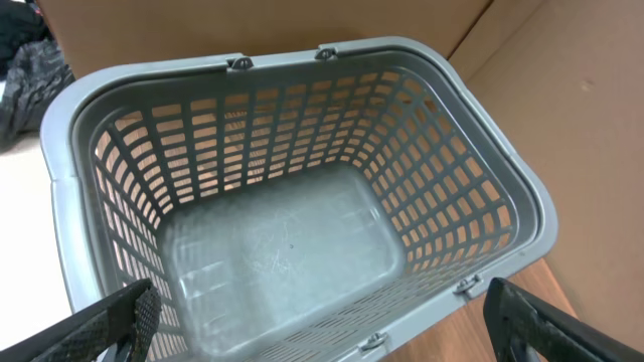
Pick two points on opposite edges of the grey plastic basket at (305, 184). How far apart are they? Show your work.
True size ≈ 43.8 cm
Edge pixels: (57, 233), (538, 182)
Size in pixels = sqrt((538 - 57)^2 + (233 - 182)^2) = 484 px
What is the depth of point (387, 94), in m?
0.470
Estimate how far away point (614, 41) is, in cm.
53.6
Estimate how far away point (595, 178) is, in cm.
59.1
